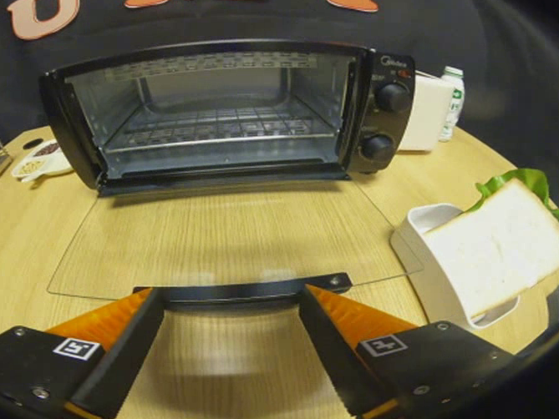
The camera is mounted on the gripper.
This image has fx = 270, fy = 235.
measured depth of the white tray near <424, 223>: 25.0 centimeters
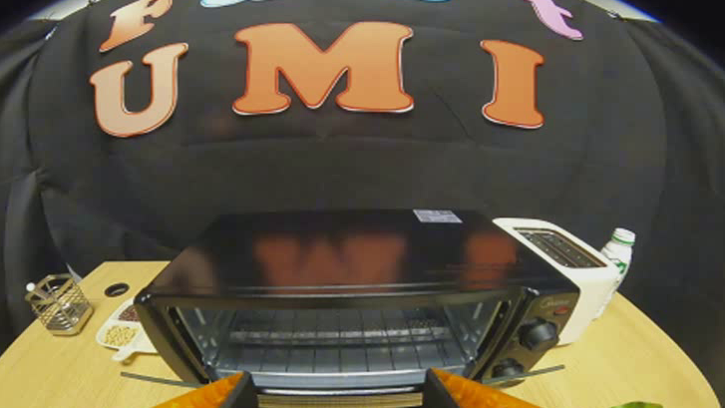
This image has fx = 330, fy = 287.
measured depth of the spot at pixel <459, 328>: 32.0 centimeters
